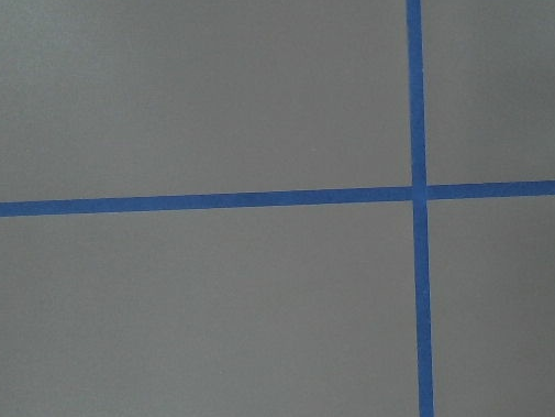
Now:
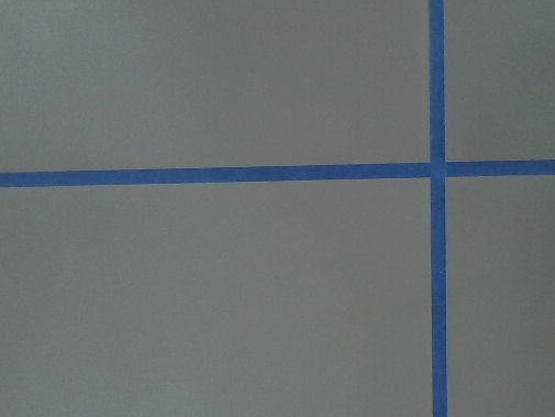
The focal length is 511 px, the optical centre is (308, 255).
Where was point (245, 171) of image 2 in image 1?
[234, 197]
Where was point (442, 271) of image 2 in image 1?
[426, 290]
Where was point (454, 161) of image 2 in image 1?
[435, 184]
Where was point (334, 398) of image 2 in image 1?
[324, 416]
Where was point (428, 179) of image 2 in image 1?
[410, 203]
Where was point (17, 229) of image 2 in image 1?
[15, 256]
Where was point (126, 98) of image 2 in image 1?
[119, 129]
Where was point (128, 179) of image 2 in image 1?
[121, 207]
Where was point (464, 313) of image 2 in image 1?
[448, 331]
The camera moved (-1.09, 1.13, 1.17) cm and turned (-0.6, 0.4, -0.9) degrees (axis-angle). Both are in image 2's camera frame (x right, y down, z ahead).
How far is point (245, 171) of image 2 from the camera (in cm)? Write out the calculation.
Same point in image 1: (234, 197)
Lens distortion: small
Without the rotation = (234, 197) rotated by (0.6, -0.4, 0.9) degrees = (231, 190)
Shift in y = 190 - 171 = 19 px
Pixels from centre = 190 - 255 = -65 px
Depth = (focal length * move down - pixels from centre * move ahead) / shift = (511 * 1.13 - (-65) * 1.17) / 19 = (577.43 - (-76.05)) / 19 = 653.48 / 19 = 34.4 cm
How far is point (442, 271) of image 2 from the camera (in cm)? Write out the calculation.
Same point in image 1: (426, 290)
Lens distortion: small
Without the rotation = (426, 290) rotated by (0.6, -0.4, 0.9) degrees = (422, 286)
Shift in x = 422 - 442 = -20 px
Pixels from centre = 422 - 308 = 114 px
Depth = (focal length * move right - pixels from centre * move ahead) / shift = (511 * (-1.09) - 114 * 1.17) / (-20) = (-556.99 - 133.38) / (-20) = -690.37 / (-20) = 34.5 cm
